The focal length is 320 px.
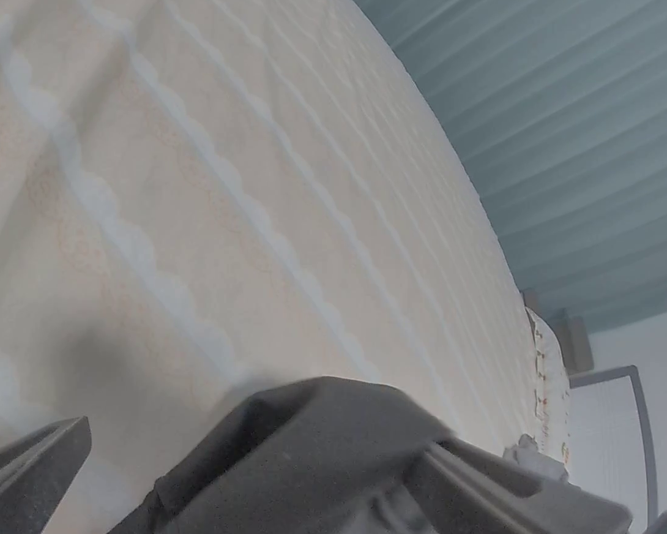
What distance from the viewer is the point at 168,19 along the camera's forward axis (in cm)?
17.0

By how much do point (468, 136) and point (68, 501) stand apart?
1538mm

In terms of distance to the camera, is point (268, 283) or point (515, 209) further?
point (515, 209)

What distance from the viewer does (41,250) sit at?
0.265 feet

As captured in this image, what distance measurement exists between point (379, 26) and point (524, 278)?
4.270 feet

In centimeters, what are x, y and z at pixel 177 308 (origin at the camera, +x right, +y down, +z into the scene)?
(-6.5, 1.8, 12.2)

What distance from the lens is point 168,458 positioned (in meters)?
0.100

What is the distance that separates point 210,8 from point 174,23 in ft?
0.222

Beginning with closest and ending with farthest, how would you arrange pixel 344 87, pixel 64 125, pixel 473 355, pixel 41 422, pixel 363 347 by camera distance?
pixel 41 422 < pixel 64 125 < pixel 363 347 < pixel 344 87 < pixel 473 355

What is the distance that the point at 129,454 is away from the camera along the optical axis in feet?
0.290

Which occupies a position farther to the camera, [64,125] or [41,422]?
[64,125]

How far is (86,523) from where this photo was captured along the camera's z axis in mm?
67

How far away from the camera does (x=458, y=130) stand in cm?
130.4

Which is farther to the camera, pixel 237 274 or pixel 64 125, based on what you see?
pixel 237 274

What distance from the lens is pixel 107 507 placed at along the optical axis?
0.075 metres

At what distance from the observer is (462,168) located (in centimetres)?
102.2

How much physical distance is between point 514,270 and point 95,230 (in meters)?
1.750

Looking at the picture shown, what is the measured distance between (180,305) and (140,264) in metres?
0.025

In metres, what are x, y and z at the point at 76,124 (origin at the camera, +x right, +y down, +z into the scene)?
(-0.108, -0.066, 0.101)

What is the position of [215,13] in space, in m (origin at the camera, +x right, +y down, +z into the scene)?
(-0.087, -0.224, 0.219)

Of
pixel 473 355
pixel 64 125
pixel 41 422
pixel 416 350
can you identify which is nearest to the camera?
pixel 41 422

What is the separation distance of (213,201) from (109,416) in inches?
4.51

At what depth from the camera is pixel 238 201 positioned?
17.1cm
